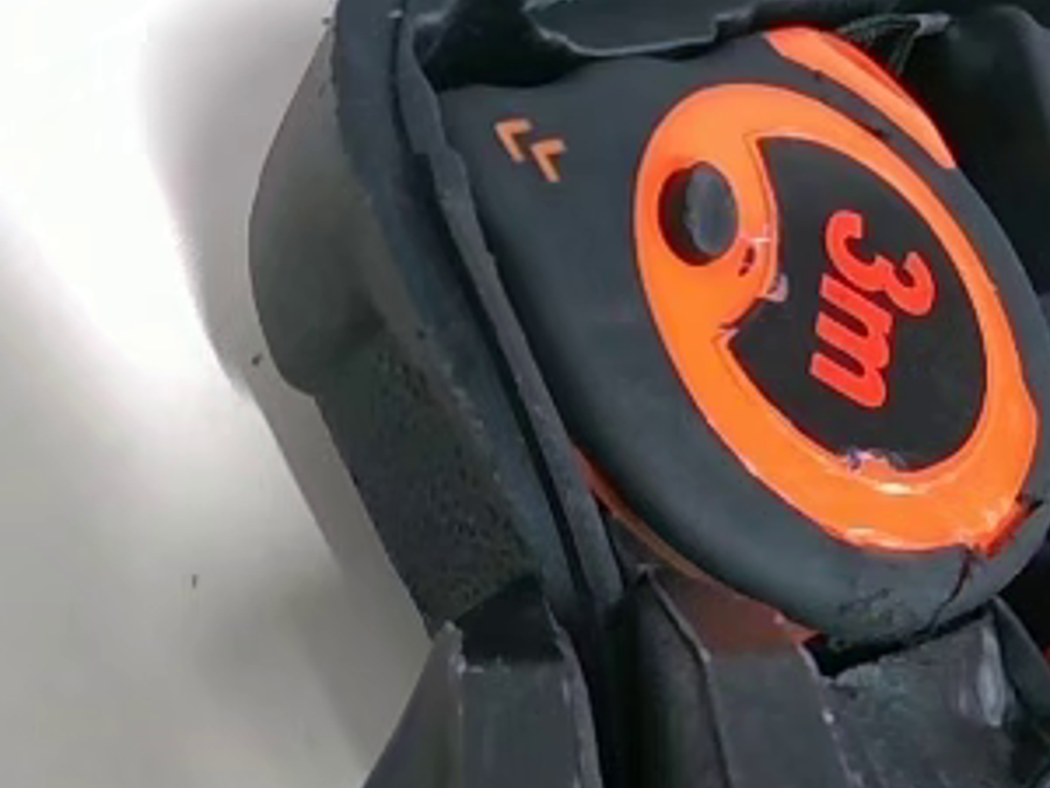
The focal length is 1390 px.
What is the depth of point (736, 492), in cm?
10.5
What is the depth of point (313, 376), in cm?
11.7
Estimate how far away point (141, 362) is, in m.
0.12
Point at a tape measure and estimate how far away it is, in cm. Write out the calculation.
Location: (775, 302)
Endpoints: (669, 60), (917, 632)
Span in the image = √((917 − 669)² + (632 − 60)²) = 623 px
True span ≈ 5.3 cm
Depth = focal length × true span ÷ span in the image = 1390 × 5.3 ÷ 623 = 11.8 cm
